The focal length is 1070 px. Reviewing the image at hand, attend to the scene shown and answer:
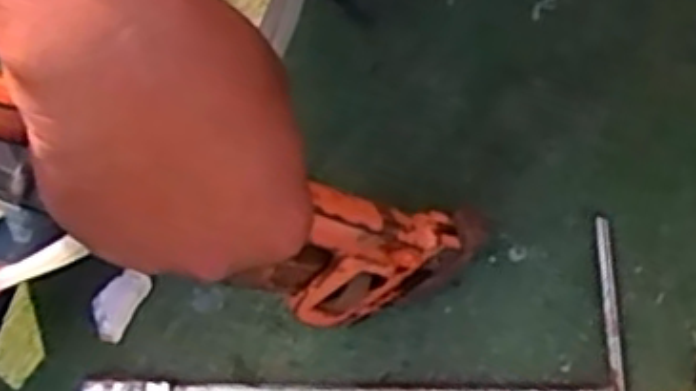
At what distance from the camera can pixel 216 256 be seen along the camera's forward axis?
37.3cm

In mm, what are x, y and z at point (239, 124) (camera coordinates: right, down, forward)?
(-35, -23, 346)

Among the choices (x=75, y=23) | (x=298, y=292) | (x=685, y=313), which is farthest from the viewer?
(x=685, y=313)

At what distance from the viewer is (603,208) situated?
59.2 centimetres

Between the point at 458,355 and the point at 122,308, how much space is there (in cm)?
18.7

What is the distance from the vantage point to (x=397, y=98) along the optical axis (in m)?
0.624

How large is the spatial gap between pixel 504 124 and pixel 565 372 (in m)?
0.138

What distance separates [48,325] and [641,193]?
13.30 inches

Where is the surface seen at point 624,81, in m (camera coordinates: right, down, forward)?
(0.158, -0.065, 0.609)

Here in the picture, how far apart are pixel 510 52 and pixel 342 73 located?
9.9cm

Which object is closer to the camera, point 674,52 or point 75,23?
point 75,23

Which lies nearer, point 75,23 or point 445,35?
point 75,23

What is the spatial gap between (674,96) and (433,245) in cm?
17.9

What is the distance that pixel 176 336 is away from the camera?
1.987ft

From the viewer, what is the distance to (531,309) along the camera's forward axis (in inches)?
23.18

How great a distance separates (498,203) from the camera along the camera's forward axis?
59.2cm

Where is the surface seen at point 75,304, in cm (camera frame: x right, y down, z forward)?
(-15.3, 6.0, 61.2)

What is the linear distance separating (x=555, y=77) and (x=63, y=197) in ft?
1.112

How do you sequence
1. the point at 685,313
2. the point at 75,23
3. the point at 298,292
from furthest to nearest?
the point at 685,313
the point at 298,292
the point at 75,23

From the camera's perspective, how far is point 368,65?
634 mm

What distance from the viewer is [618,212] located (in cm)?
59.2

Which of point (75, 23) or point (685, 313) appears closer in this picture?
point (75, 23)

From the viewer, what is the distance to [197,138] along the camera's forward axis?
340 mm
